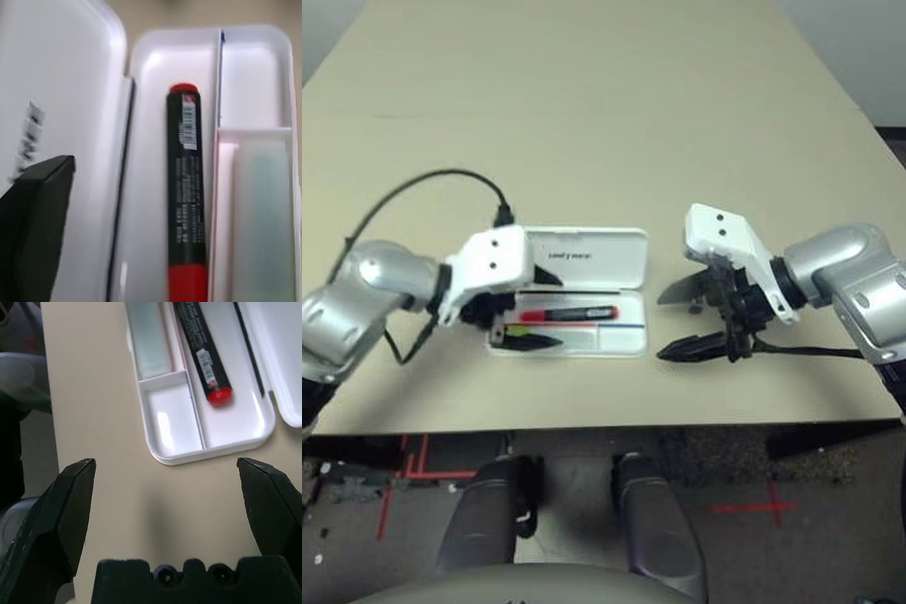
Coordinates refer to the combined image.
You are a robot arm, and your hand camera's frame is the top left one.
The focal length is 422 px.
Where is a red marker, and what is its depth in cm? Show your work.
Pixel: (186, 210)
Edge pixels: (168, 211), (203, 211)
Size in pixels = 203 - 168 = 35 px
Real size: about 1.6 cm
Distance = focal length * real size / size in pixels = 422 * 1.6 / 35 = 19.3 cm
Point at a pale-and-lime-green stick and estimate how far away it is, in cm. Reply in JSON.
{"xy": [263, 236], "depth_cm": 19.2}
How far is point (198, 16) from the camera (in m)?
0.253
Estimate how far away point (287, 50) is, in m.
0.226
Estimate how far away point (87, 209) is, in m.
0.201
